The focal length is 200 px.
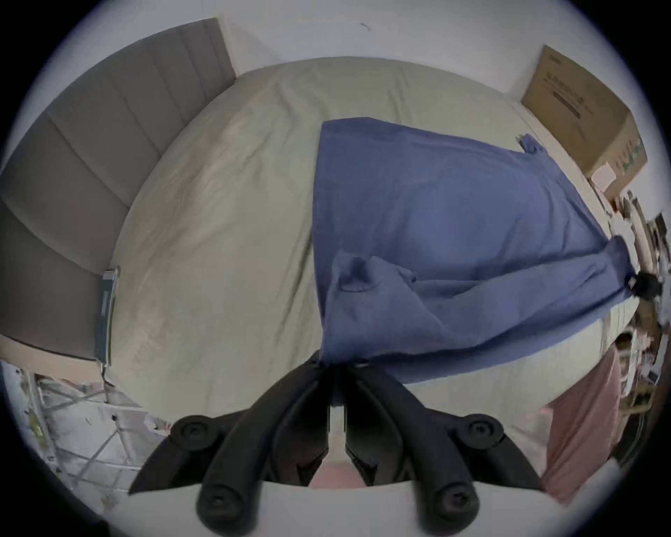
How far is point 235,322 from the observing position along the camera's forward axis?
175mm

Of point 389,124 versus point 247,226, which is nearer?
point 247,226

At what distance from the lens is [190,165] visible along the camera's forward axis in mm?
274

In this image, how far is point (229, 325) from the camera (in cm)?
17.4

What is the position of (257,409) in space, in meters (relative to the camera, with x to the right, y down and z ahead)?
(-0.028, 0.050, 0.055)

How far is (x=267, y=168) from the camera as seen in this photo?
245 millimetres

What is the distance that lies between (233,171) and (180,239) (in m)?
0.127

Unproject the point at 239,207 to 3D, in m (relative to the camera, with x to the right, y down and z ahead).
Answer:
(-0.120, -0.077, 0.223)

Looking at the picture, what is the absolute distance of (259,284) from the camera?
0.613 ft

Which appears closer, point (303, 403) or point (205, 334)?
point (303, 403)

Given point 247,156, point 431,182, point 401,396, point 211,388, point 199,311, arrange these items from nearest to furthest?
point 401,396 < point 211,388 < point 199,311 < point 431,182 < point 247,156

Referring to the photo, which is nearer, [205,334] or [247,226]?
[205,334]

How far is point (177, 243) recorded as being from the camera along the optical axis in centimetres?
21.2

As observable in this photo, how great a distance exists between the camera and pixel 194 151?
0.963ft

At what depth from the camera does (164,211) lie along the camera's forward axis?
238 mm

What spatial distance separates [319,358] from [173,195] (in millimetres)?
351

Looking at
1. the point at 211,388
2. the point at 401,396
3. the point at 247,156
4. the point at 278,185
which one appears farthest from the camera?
the point at 247,156

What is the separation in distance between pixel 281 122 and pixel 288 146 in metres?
0.093

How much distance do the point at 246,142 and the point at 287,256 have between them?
24.6 centimetres

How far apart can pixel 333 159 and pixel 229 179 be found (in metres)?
0.153

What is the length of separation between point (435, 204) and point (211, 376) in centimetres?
29.5

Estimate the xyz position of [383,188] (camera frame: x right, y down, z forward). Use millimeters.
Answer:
(52, -90, 205)

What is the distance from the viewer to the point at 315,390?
75 millimetres
